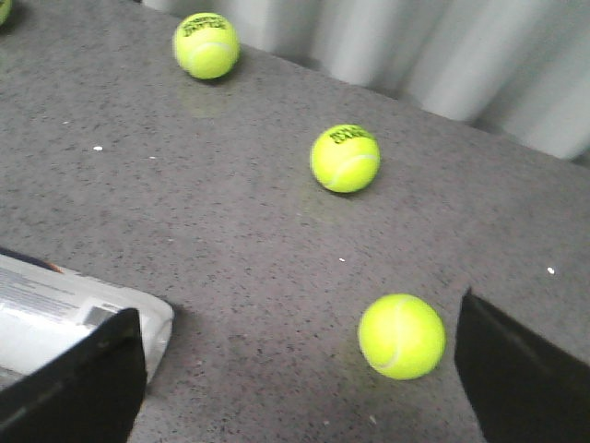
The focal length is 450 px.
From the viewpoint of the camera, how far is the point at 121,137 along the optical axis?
46.6 centimetres

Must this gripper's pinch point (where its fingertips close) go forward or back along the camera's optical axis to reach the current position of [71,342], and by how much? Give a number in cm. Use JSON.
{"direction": "forward", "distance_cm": 17.8}

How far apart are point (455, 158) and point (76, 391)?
51.4cm

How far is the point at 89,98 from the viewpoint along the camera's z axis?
485 mm

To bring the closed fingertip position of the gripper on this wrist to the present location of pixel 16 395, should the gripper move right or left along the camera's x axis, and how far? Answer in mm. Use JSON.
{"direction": "left", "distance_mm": 49}

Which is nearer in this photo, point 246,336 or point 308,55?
point 246,336

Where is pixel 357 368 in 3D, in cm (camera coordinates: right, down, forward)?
(5.5, 13.3, 38.6)

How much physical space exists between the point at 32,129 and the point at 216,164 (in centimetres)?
18.2

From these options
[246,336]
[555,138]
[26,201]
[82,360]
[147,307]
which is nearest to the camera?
[82,360]

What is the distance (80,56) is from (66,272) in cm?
29.2

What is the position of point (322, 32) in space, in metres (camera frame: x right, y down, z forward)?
(0.036, -0.215, 0.552)

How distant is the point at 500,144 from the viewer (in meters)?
0.556

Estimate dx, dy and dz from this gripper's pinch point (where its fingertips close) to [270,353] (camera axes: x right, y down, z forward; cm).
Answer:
(-2.1, 8.7, 26.4)

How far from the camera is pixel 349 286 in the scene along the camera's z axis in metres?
0.423

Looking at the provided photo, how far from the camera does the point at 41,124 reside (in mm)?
458

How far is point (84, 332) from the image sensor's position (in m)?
0.297

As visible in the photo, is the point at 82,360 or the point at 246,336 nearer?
the point at 82,360

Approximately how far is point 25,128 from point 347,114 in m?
0.340

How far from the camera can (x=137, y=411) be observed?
0.108 metres

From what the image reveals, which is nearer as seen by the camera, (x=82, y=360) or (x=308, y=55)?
(x=82, y=360)

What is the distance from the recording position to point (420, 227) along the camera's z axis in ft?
1.550

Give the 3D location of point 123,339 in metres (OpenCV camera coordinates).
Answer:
(-0.037, 0.028, 0.100)

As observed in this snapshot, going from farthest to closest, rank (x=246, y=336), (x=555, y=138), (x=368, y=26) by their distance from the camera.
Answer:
(x=555, y=138) → (x=368, y=26) → (x=246, y=336)

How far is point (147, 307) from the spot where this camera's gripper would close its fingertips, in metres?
0.233

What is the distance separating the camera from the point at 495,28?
0.461m

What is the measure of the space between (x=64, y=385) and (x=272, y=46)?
1.750 ft

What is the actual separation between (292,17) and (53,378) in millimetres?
517
